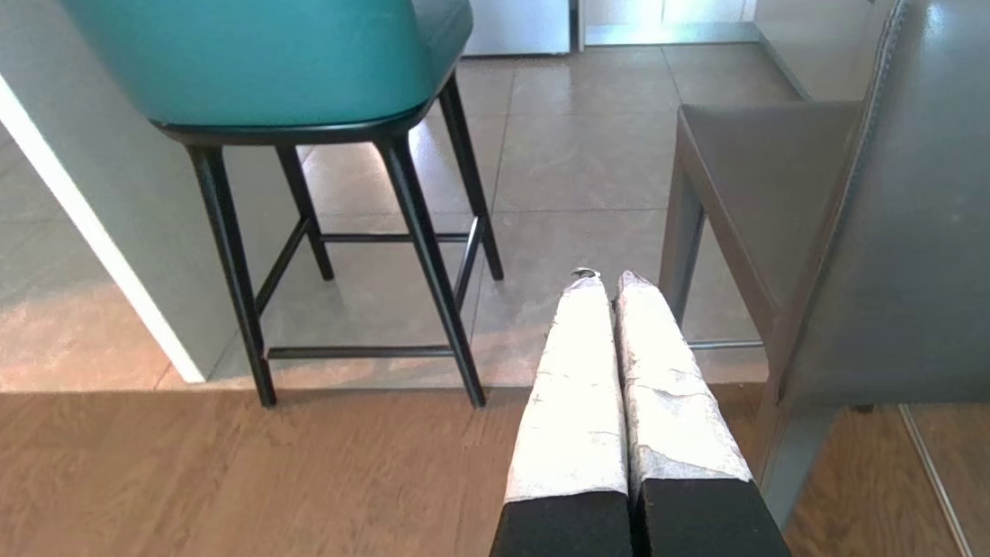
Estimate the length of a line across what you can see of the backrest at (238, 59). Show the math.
Actual size ≈ 35.9 cm
Endpoints: (102, 59), (427, 59)
Apparent size = 427 - 102 = 325 px
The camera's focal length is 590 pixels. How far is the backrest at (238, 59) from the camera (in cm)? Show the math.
Depth = focal length × actual size / apparent size = 590 × 35.9 / 325 = 65.2 cm
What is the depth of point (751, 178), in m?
0.564
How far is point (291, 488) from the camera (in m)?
0.976
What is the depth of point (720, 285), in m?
1.319
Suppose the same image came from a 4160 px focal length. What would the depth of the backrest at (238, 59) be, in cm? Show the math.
Depth = focal length × actual size / apparent size = 4160 × 35.9 / 325 = 459.5 cm
